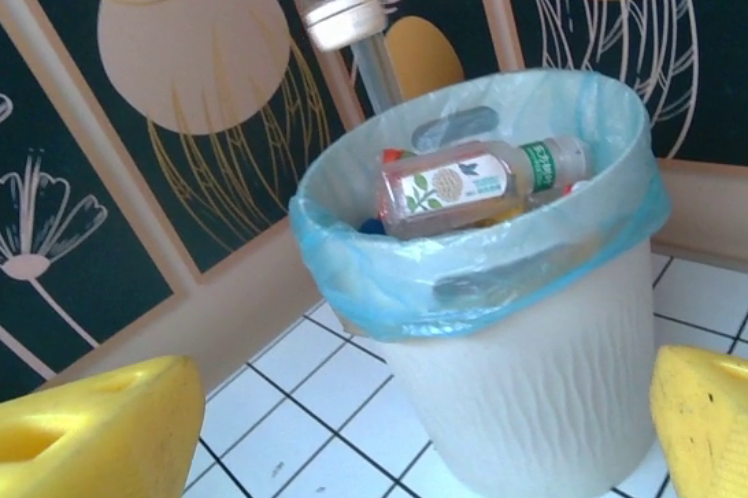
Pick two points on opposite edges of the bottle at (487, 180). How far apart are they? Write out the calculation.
Real size ~ 17.2 cm
Edges: (381, 207), (591, 154)
Apparent size = sqrt((591 - 381)**2 + (207 - 154)**2) = 217 px
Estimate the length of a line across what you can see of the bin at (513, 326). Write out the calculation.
Real size ~ 20.3 cm
Edges: (360, 332), (650, 261)
Apparent size = sqrt((650 - 360)**2 + (332 - 261)**2) = 299 px
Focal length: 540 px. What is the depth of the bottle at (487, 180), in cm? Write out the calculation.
Depth = focal length * real size / apparent size = 540 * 17.2 / 217 = 42.8 cm
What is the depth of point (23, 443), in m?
0.071
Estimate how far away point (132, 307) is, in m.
0.696
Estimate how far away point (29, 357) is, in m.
0.624
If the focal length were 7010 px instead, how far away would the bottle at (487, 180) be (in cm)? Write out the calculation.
Depth = focal length * real size / apparent size = 7010 * 17.2 / 217 = 555.6 cm
